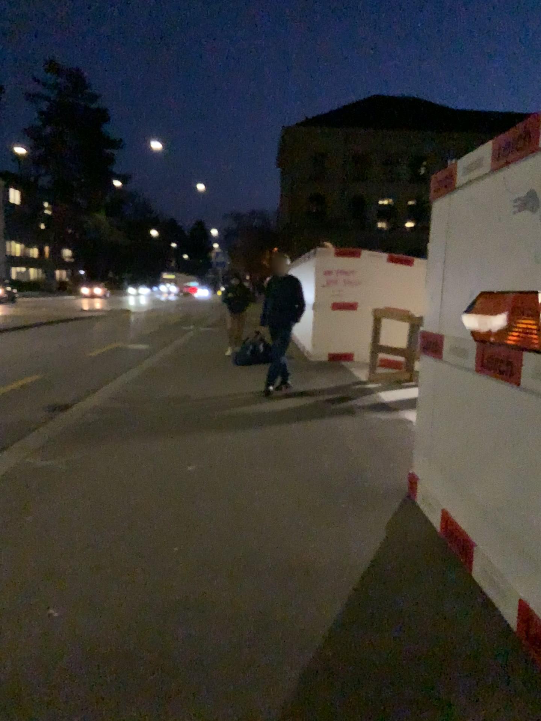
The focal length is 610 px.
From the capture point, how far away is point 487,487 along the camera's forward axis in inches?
110

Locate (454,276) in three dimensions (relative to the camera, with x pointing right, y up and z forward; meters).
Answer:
(1.06, 0.44, 3.47)

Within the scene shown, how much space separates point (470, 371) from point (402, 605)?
3.72 ft

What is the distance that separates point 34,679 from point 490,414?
2125mm

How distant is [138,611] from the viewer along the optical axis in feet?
8.30

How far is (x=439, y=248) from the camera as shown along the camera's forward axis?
350 cm

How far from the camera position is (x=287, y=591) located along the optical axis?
107 inches

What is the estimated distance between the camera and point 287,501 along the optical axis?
12.7 ft

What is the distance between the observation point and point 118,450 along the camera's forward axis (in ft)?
16.3

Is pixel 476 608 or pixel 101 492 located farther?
pixel 101 492

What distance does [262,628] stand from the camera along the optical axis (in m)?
2.42

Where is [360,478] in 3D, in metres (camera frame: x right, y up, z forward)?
(0.65, -0.90, 4.34)

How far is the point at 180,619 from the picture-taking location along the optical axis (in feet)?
8.09

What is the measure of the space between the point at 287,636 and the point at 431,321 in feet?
6.51

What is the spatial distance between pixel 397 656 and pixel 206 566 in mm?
1043

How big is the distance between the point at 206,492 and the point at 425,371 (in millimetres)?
1618

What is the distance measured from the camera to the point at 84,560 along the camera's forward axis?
299 cm

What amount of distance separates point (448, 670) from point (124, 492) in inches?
93.8

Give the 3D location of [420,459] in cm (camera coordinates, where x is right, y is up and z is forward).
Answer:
(92, -65, 371)
